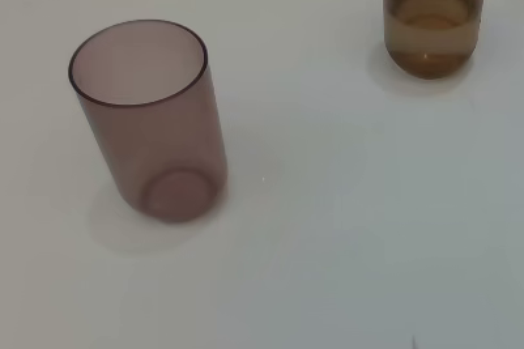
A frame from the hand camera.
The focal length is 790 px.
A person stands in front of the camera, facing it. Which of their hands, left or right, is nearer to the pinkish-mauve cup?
right

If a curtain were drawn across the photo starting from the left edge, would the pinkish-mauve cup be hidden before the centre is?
yes

